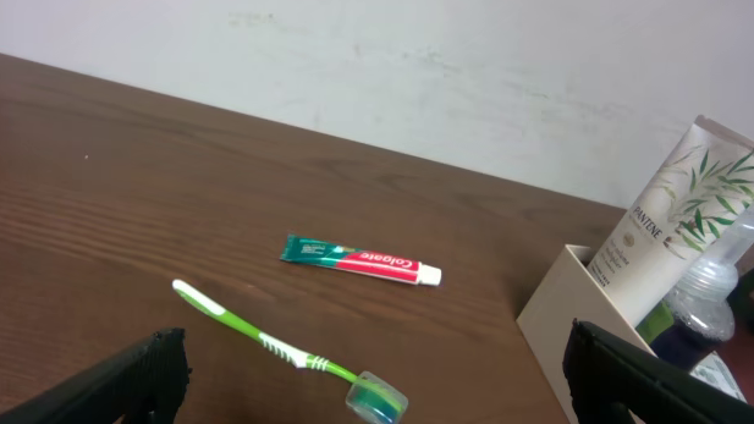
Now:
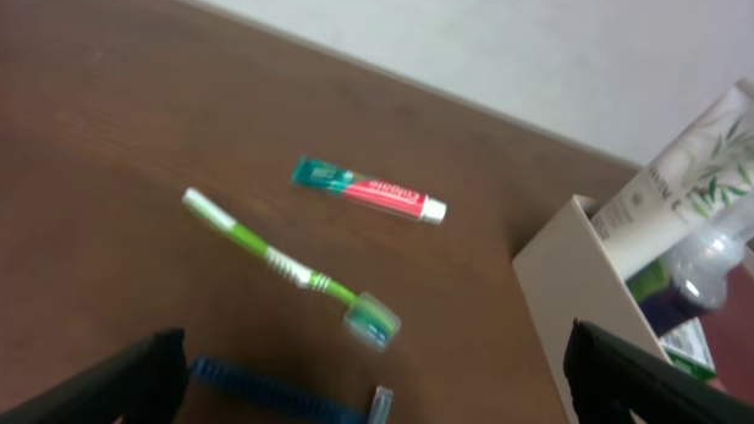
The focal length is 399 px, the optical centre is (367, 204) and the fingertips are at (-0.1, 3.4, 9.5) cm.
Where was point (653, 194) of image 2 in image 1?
[642, 234]
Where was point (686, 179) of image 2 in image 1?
[671, 215]
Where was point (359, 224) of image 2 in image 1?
[353, 298]
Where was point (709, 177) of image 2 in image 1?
[693, 211]
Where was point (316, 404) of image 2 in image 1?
out of view
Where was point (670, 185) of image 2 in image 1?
[657, 223]
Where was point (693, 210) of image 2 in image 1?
[685, 245]
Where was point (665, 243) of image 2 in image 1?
[666, 281]
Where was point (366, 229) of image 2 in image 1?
[360, 302]
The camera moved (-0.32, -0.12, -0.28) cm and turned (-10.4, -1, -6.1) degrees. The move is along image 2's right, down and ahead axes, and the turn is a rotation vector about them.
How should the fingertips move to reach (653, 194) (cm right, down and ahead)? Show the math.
In image 1: (642, 234)
Lens distortion: small
With the camera's turn undone = (642, 234) rotated by (10.4, 1, 6.1) degrees = (650, 191)
Parallax in x = 650 − 653 = -3 px, too small to triangulate
Depth by eye ≈ 26.0 cm
Right of the camera ≈ 18.9 cm
Down from the camera ≈ -0.6 cm
From the fingertips = (right, down, depth) − fingertips = (18.9, -0.6, 26.0) − (-0.1, 3.4, 9.5) = (19.0, -4.0, 16.5) cm
Between the fingers? no
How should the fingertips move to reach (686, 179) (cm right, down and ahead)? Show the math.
In image 1: (671, 215)
Lens distortion: small
With the camera's turn undone = (671, 215) rotated by (10.4, 1, 6.1) degrees = (684, 175)
Parallax in y = 175 − 179 = -4 px, too small to triangulate
Depth by eye ≈ 24.4 cm
Right of the camera ≈ 19.8 cm
Down from the camera ≈ -1.6 cm
From the fingertips = (right, down, depth) − fingertips = (19.8, -1.6, 24.4) − (-0.1, 3.4, 9.5) = (19.9, -5.0, 14.9) cm
Between the fingers? no
